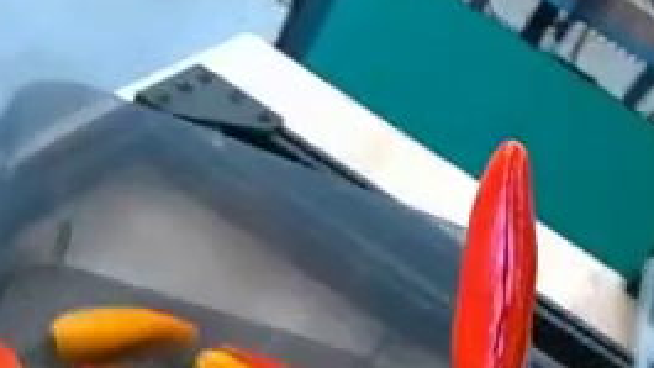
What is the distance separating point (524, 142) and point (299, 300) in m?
1.017

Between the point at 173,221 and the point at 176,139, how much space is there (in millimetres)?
44

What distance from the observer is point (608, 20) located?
4.169ft

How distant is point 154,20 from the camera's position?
2469 millimetres

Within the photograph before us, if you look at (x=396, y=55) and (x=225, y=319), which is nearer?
(x=225, y=319)

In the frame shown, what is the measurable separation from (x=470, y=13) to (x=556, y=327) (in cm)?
96.8

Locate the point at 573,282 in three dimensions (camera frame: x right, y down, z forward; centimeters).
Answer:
(15.3, 6.1, 48.1)

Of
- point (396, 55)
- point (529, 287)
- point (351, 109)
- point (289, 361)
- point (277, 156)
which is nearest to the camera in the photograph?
point (529, 287)

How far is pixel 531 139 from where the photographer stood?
1.319 metres

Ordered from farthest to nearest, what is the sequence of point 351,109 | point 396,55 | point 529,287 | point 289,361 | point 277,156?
point 396,55, point 351,109, point 277,156, point 289,361, point 529,287

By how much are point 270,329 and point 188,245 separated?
5.8cm

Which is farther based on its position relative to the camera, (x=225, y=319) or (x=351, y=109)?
(x=351, y=109)

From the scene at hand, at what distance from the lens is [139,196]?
0.396 m

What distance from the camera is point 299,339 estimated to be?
36.1 cm

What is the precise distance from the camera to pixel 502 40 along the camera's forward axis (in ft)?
4.249

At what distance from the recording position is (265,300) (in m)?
0.373

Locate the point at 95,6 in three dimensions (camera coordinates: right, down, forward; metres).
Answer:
(-0.645, -0.491, 2.413)

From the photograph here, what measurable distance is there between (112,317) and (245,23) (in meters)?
2.446

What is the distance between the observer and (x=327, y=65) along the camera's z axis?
1.473m

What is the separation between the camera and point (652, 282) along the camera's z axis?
489 millimetres

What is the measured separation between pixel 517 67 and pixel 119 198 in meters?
1.008

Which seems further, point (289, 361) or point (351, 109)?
point (351, 109)

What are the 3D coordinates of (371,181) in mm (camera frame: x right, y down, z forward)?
(26, -1, 466)
